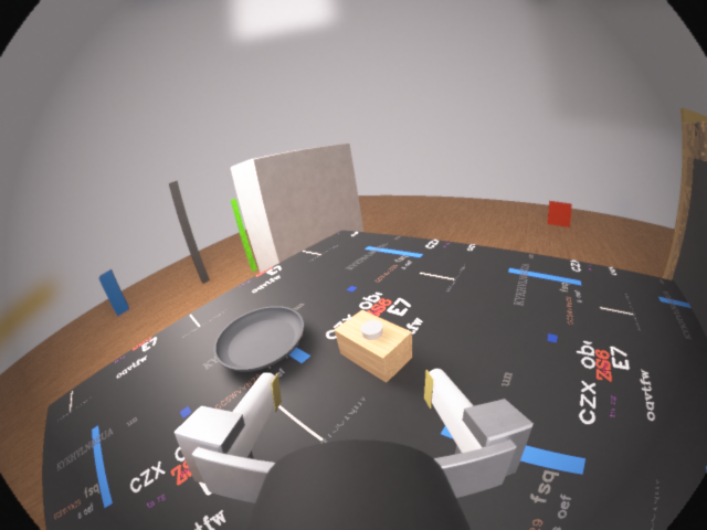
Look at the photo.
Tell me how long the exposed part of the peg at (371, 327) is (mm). 8 mm
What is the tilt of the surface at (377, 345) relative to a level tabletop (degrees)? 2°
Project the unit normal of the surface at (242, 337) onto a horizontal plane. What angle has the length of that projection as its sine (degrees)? 1°
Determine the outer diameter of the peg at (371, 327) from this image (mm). 23 mm
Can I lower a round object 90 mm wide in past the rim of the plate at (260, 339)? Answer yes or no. Yes
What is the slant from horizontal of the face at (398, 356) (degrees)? 90°
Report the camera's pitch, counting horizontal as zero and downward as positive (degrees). 25°
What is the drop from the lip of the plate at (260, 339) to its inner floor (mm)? 14 mm
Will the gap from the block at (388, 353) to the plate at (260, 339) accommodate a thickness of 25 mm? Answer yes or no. Yes
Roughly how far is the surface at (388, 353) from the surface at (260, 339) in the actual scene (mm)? 198 mm
